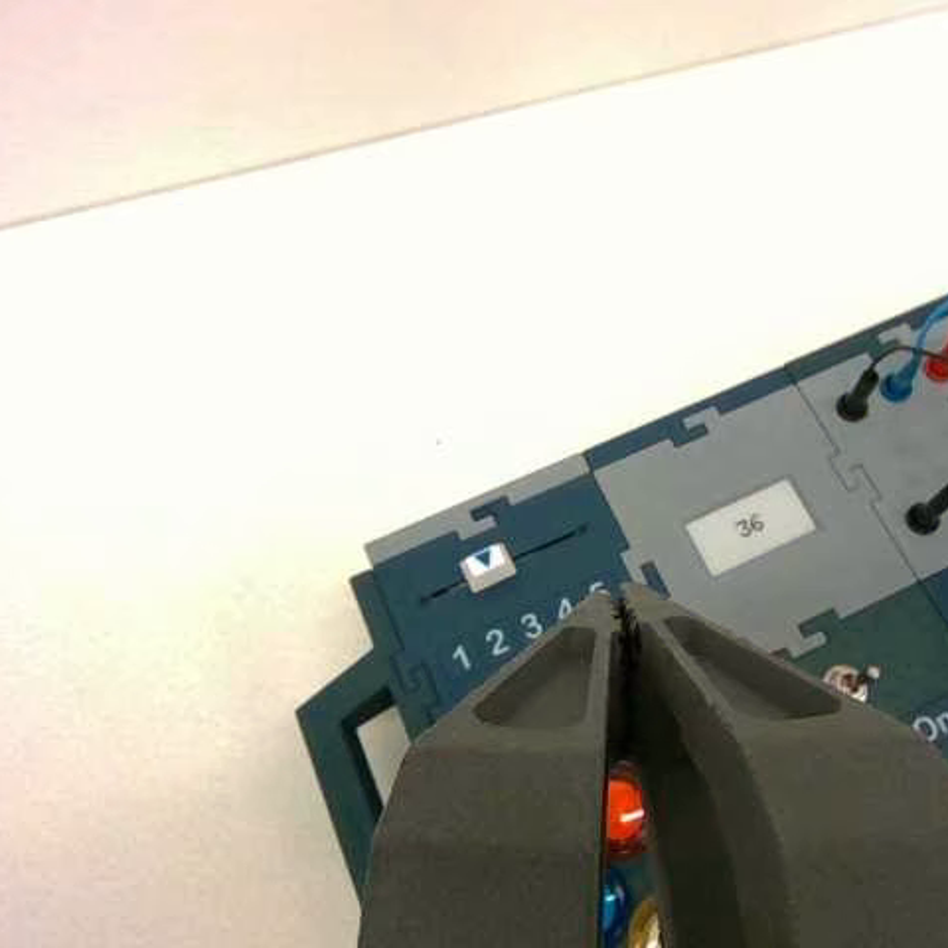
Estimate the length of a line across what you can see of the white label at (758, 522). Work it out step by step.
True size ≈ 4.9 cm
Opposite edges: (698, 551), (802, 502)
Size in the image = √((802 − 698)² + (551 − 502)²) = 115 px
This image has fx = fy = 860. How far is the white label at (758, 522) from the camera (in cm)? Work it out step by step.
Distance = focal length × true size / size in the image = 860 × 4.9 / 115 = 36.6 cm
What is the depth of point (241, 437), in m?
0.470
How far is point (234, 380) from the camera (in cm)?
48.4
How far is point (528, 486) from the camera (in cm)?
36.2
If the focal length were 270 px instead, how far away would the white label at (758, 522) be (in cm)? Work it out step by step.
Distance = focal length × true size / size in the image = 270 × 4.9 / 115 = 11.5 cm
